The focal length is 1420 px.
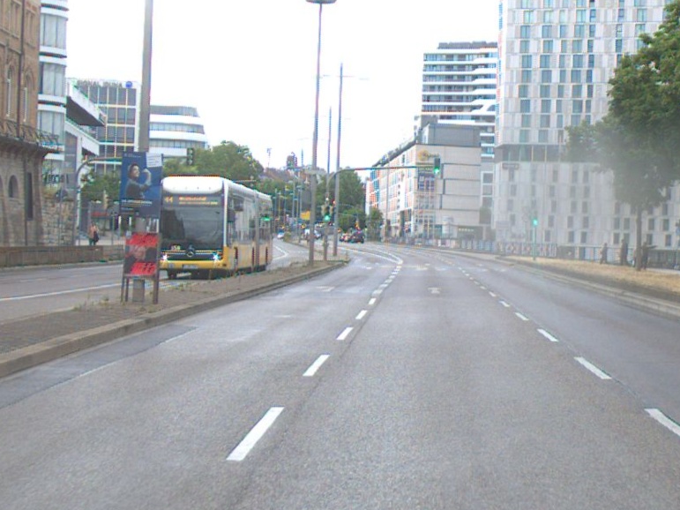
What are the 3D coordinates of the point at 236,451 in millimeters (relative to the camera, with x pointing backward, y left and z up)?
(-10653, 753, -1379)

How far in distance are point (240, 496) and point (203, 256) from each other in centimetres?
4195

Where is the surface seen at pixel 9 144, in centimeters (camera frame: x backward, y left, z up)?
(-7166, 1617, 519)

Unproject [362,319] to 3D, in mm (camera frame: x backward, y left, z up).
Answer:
(-29666, -489, -1275)

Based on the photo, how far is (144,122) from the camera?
27419 millimetres

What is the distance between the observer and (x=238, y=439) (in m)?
11.2

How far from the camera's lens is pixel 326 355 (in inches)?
779

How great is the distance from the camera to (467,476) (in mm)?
9453

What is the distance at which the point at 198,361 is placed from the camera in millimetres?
18367

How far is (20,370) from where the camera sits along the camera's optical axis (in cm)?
1599

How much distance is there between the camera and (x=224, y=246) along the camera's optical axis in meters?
50.2

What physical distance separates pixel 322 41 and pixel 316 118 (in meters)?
3.51

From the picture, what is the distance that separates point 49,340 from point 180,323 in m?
6.89

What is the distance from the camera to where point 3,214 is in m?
70.4

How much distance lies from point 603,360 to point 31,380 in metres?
7.73

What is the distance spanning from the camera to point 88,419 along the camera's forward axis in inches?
485
